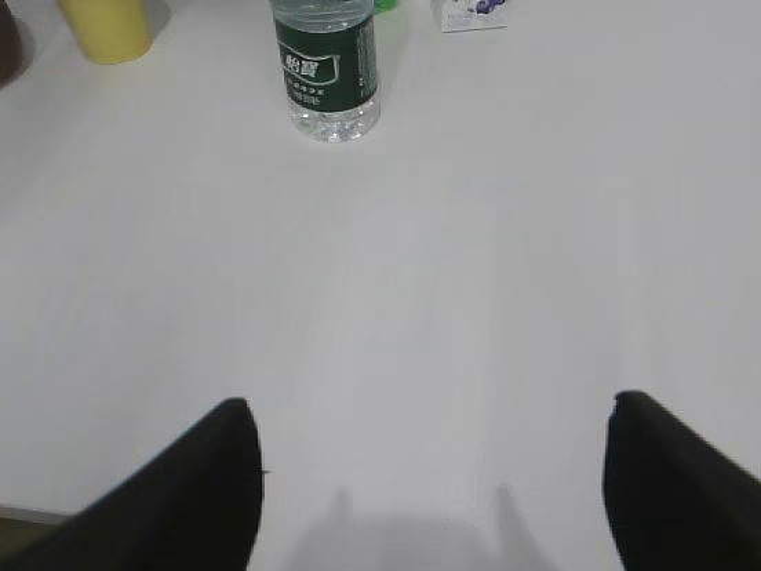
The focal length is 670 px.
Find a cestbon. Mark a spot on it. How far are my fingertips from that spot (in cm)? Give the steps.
Where the fingertips would meet: pixel (437, 448), depth ≈ 12.1 cm
Cestbon: pixel (327, 71), depth ≈ 38.0 cm
Forward = object depth - fingertip depth = 38.0 - 12.1 = 25.9 cm
Right of the fingertips ≈ -6.4 cm
Down from the fingertips ≈ -15.7 cm
Total distance = sqrt(forward^2 + right^2 + down^2) = sqrt(25.9^2 + (-6.4)^2 + (-15.7)^2) = 31.0 cm
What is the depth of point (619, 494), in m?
0.11
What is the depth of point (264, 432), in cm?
30.6
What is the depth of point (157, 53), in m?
0.48
